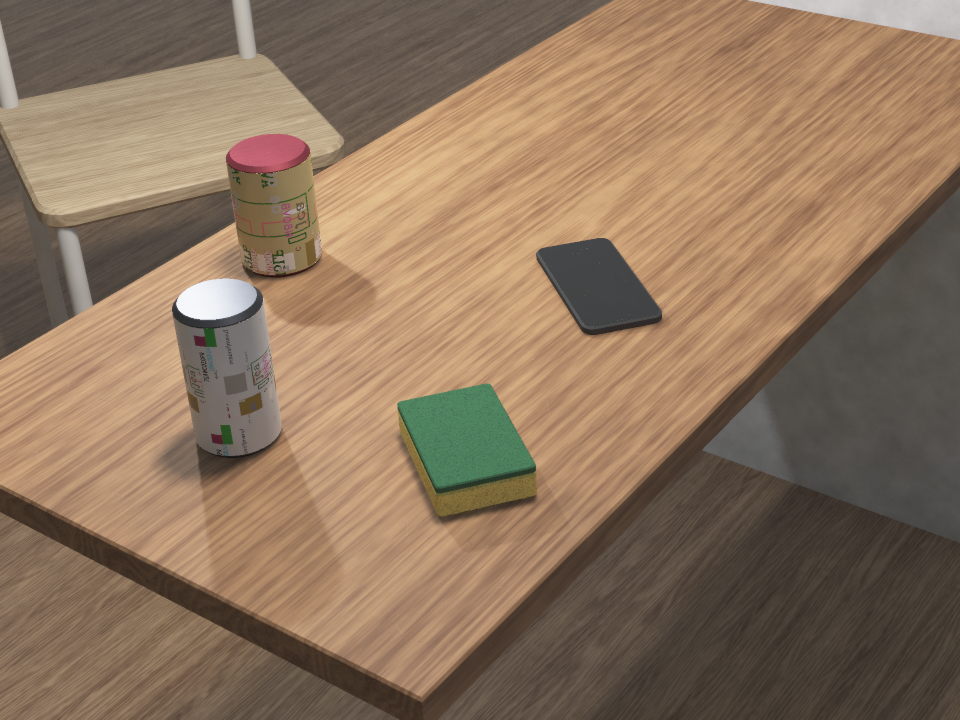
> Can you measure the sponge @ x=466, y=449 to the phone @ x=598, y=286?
0.9 ft.
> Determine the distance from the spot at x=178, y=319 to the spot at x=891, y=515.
4.4 ft.
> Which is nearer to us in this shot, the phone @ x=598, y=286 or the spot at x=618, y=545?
The phone @ x=598, y=286.
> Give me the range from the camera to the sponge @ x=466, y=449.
3.7 ft.
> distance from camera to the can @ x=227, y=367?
3.7 ft.
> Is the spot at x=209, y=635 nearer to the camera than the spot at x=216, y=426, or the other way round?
The spot at x=216, y=426.
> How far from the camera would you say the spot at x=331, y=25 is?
12.7 ft.
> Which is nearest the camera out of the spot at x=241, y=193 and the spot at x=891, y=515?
The spot at x=241, y=193.
